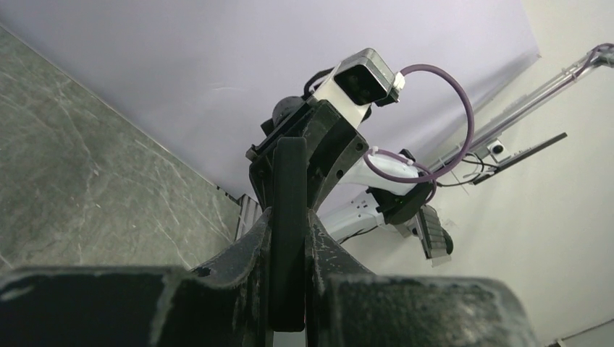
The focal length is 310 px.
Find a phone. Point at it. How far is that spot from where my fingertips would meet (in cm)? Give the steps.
Where the fingertips would meet: pixel (293, 212), depth ~ 14.9 cm
Phone: pixel (288, 181), depth ~ 11.4 cm
Forward = object depth - fingertip depth = 11.4 - 14.9 = -3.5 cm
Right of the fingertips ~ 0.0 cm
Down from the fingertips ~ -1.5 cm
Distance = sqrt(forward**2 + right**2 + down**2) = sqrt((-3.5)**2 + 0.0**2 + (-1.5)**2) = 3.8 cm
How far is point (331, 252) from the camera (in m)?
0.090
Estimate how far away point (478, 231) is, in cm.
133.4
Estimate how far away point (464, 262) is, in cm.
143.9
